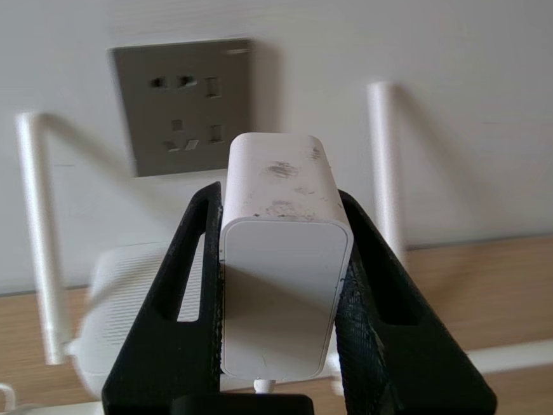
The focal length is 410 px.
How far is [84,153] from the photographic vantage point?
282mm

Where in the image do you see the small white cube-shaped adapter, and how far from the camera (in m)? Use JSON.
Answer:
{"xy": [283, 262], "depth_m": 0.095}

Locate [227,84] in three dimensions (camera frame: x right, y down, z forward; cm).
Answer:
(-3.3, -8.1, 27.1)

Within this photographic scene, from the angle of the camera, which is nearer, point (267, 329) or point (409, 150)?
point (267, 329)

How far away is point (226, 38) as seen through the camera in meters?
0.27

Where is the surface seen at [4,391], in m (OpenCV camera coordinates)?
(-0.188, 0.127, 0.263)

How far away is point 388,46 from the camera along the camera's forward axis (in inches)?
11.88

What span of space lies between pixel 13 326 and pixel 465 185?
401 mm

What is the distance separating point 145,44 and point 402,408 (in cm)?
25.8

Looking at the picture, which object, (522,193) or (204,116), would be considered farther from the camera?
(522,193)

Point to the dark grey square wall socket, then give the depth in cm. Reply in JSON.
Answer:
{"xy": [184, 107], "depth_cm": 27.3}

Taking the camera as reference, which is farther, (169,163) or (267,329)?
(169,163)

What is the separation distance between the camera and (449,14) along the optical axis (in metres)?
0.30

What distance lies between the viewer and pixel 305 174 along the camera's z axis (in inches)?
4.23

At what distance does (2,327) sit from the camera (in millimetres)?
304

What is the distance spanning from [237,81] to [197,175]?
7.8cm

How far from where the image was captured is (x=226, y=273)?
96 mm

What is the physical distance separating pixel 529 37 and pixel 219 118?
0.24 meters

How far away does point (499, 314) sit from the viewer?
1.088 feet
